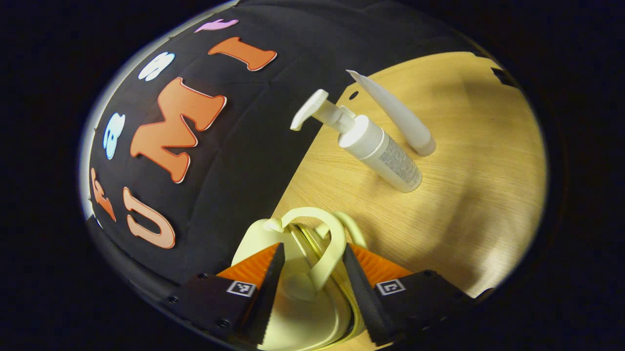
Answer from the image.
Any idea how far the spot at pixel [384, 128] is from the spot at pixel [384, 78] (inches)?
11.6 inches
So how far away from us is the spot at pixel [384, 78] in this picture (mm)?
398 millimeters
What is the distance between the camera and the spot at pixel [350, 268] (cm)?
9.9 centimeters
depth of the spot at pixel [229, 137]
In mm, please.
467 millimeters
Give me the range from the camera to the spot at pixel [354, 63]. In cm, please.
56.0 centimeters
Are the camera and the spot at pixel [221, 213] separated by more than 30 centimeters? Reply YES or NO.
YES
